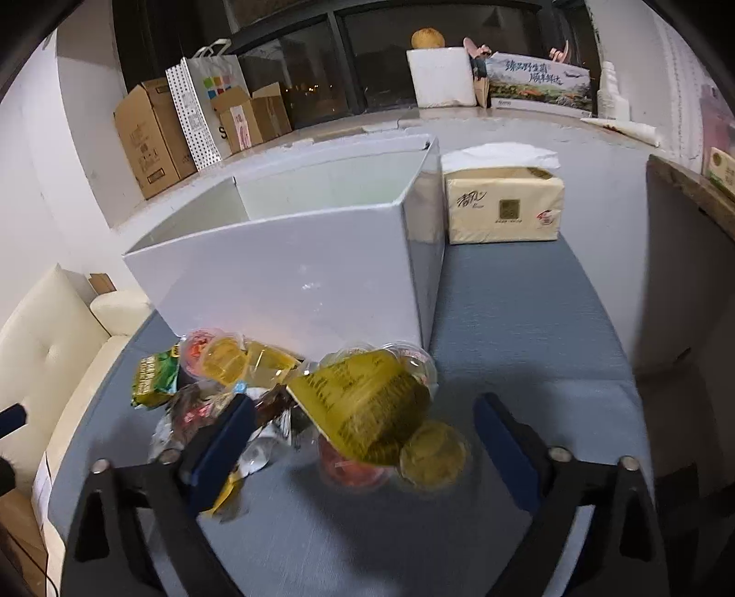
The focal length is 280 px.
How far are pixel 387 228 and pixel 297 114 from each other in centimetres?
102.5

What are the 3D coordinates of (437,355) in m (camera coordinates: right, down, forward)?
(0.054, 0.028, 0.196)

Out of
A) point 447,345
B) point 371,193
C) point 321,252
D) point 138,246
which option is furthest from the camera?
point 371,193

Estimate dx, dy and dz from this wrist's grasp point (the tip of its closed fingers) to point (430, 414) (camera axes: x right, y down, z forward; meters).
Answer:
(0.041, 0.024, 0.036)

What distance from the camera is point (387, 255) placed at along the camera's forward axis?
0.124 m

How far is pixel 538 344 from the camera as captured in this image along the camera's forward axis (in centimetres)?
18.0

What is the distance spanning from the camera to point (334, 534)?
0.397ft

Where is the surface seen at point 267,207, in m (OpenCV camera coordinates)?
(-0.134, -0.155, 0.363)

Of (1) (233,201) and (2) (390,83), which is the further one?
(2) (390,83)

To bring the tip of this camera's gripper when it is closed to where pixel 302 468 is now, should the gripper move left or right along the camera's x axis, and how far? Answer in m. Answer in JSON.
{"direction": "left", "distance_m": 0.038}

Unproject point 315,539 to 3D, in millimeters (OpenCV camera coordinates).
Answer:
(-26, 125, 120)

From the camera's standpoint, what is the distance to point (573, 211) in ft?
1.194

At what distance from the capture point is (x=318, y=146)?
401mm

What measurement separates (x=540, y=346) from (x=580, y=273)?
12.1 cm

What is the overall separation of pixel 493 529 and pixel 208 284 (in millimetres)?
238

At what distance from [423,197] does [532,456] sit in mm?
144

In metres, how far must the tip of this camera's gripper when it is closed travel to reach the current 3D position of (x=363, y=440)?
0.025

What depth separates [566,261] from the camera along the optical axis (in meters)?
0.238

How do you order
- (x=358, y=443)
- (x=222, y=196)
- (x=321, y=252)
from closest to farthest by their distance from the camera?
(x=358, y=443)
(x=321, y=252)
(x=222, y=196)

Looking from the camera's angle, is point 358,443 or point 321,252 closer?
point 358,443

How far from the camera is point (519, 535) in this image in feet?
0.318

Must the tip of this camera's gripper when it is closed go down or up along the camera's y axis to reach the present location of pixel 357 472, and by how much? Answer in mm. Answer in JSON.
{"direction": "down", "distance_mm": 55}

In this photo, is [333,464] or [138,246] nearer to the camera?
[333,464]

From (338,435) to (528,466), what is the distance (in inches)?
3.14

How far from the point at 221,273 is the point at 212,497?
139 mm

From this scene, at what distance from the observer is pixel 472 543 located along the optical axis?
102mm

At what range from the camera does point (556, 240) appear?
268 millimetres
